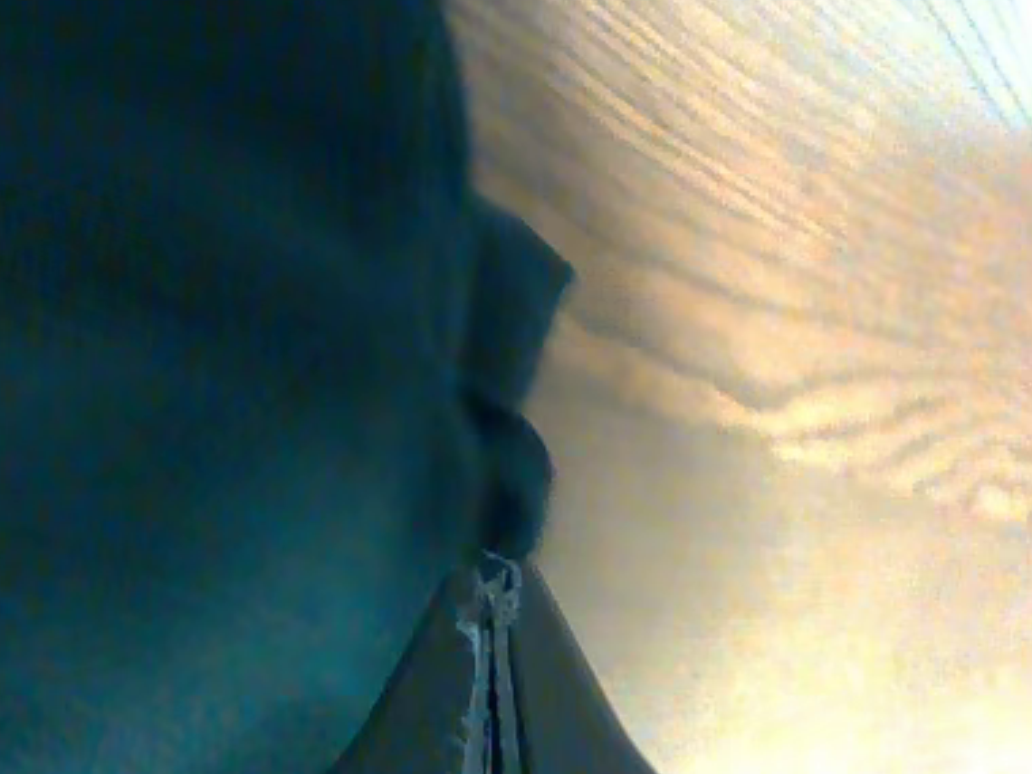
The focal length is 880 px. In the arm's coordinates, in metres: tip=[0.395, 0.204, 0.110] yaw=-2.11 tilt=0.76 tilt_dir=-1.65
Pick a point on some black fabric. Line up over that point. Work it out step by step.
Black fabric: at (85, 446)
Spot straight below the gripper: (153, 438)
Offset right in the image ≈ -0.013 m
Offset up in the image ≈ 0.000 m
Image right, in the arm's axes = (cos(yaw), sin(yaw)) = (cos(-2.11), sin(-2.11)) = (-0.513, -0.858)
Image up, in the arm's axes = (-sin(yaw), cos(yaw)) = (0.858, -0.513)
Move = offset right × image right + offset up × image up = -0.013 × (-0.513, -0.858) + 0.000 × (0.858, -0.513) = (0.007, 0.011) m
Target = tip + move = (0.395, 0.204) + (0.007, 0.011) = (0.402, 0.215) m
Distance to move = √(0.007² + 0.011²) = 0.013 m
Lined up before the move (within 0.02 m)? 0.013 < 0.02, so yes
